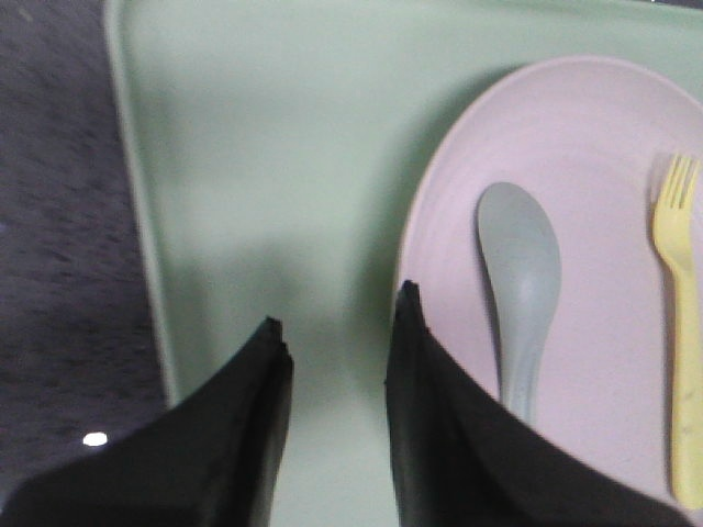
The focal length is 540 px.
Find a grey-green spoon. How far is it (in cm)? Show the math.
Position in the image: (516, 233)
Edge pixels: (510, 183), (537, 379)
Apparent span = sqrt((537 - 510)**2 + (379 - 183)**2) = 198 px
Physical span ~ 8.2 cm
Distance = focal length * physical span / apparent span = 540 * 8.2 / 198 = 22.4 cm
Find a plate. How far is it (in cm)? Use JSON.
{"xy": [582, 131], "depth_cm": 25.4}
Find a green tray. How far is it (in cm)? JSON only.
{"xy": [283, 123], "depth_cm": 19.3}
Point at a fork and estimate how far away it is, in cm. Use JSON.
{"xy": [674, 203], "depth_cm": 26.9}
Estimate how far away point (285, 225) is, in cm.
18.8
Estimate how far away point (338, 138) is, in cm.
20.1
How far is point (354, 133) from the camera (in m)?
0.204
